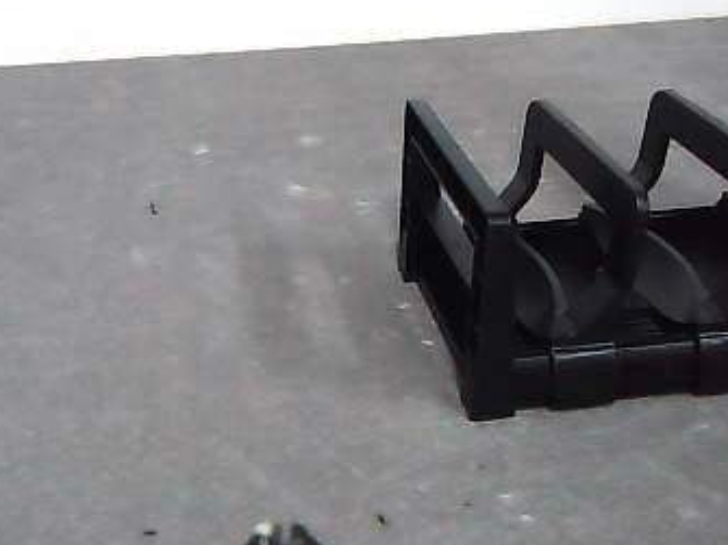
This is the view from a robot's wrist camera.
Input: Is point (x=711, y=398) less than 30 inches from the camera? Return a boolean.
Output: true
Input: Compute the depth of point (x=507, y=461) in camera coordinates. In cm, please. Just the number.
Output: 33.4
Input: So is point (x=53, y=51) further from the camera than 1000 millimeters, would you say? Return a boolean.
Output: false
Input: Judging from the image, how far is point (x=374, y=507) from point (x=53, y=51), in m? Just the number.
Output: 0.538
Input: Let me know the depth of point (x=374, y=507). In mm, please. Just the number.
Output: 313
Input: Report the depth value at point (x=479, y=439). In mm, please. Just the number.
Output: 344
